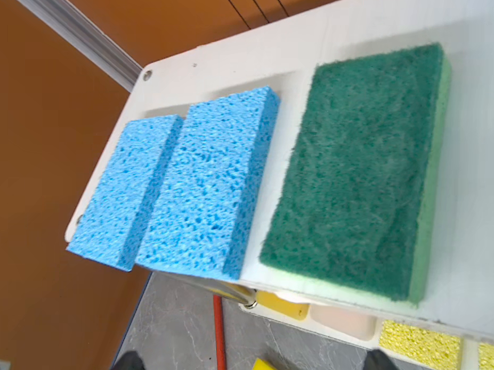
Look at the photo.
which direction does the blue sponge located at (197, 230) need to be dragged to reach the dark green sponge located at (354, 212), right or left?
Right.
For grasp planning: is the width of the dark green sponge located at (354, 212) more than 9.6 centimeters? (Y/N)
N.
